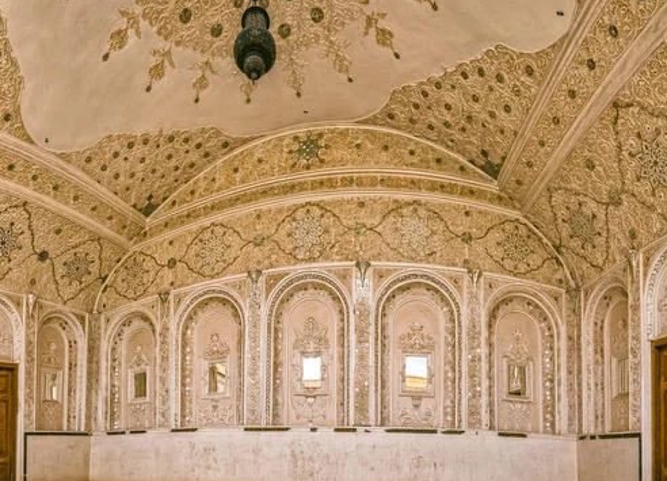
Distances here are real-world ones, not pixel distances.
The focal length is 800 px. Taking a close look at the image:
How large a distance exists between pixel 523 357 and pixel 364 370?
240 cm

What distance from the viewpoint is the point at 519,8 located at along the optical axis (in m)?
8.33

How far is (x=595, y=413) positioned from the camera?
11.1m

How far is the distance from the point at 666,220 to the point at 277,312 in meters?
5.89

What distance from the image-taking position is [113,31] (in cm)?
946

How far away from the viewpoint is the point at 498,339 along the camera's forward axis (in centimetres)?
1185

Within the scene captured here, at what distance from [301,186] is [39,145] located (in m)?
3.89

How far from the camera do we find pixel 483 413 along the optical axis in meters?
11.4

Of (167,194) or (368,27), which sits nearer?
(368,27)

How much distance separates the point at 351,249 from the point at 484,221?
2.04 metres

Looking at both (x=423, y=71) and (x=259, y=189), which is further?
(x=259, y=189)

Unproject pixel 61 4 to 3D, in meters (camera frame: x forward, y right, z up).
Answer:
(8.72, -2.93, 2.54)

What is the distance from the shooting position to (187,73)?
1073cm

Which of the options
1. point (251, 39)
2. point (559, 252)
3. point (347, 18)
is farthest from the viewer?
point (559, 252)

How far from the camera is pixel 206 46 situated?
1026 centimetres

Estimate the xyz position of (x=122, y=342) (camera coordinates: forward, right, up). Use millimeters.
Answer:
(13984, -3662, -1767)

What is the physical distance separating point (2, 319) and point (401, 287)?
20.3ft

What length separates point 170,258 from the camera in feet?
44.2

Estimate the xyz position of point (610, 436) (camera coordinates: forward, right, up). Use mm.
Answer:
(10271, 3564, -2527)

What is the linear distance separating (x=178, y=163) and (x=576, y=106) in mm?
6511

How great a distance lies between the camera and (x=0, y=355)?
1235cm

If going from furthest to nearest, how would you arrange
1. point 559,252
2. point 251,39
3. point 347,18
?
point 559,252 → point 347,18 → point 251,39
